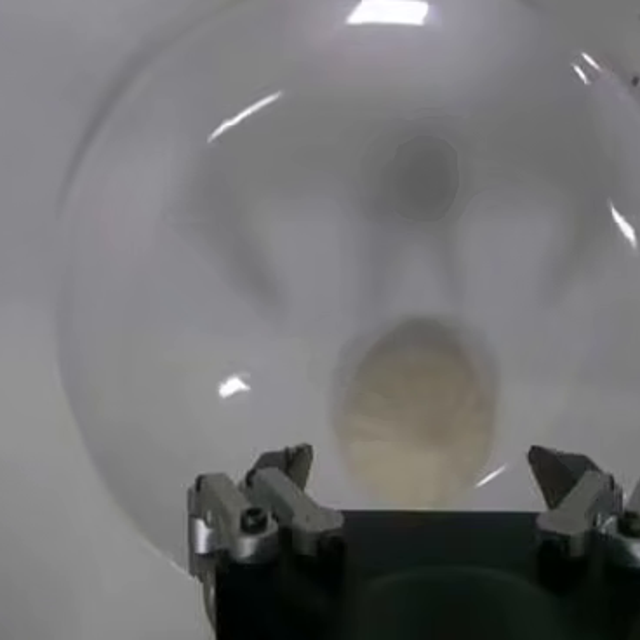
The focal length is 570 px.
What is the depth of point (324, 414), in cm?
29.7
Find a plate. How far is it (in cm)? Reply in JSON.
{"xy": [181, 261], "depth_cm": 27.2}
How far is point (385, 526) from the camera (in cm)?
16.1
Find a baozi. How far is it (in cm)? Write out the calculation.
Position in the image: (418, 411)
Edges: (369, 350), (463, 492)
Apparent size = √((463 − 369)² + (492 − 350)²) = 170 px
Physical size ≈ 9.4 cm
Distance from the camera = focal length × physical size / apparent size = 570 × 9.4 / 170 = 31.5 cm
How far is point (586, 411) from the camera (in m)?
0.314
